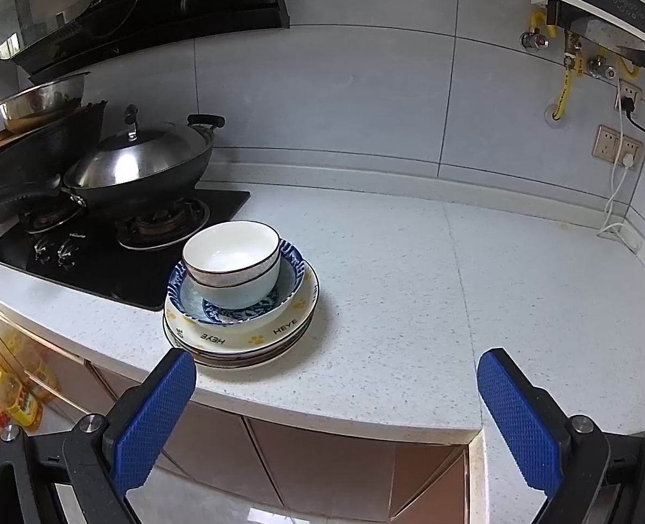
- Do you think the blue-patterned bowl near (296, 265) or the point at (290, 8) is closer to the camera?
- Should be the blue-patterned bowl near (296, 265).
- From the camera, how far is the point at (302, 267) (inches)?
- 16.4 inches.
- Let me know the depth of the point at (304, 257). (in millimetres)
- Somewhere near 586 millimetres.
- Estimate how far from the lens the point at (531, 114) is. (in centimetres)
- It's roughly 61.0 centimetres from the lens.
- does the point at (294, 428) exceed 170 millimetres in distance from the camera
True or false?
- True.
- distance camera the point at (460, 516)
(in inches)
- It's roughly 12.9 inches from the lens.
